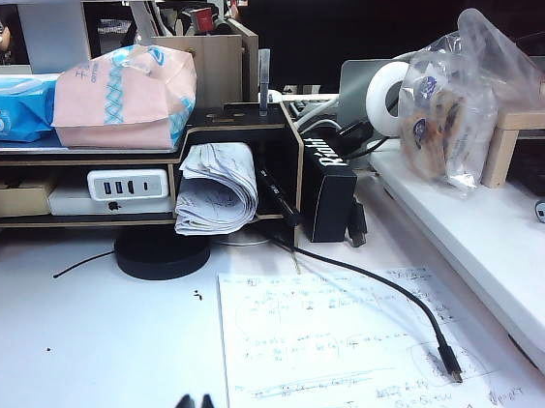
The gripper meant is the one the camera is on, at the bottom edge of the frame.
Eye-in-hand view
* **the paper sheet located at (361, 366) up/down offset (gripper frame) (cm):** down 17.6
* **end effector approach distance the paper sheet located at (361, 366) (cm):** 16.6
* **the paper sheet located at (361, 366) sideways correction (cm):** right 9.5
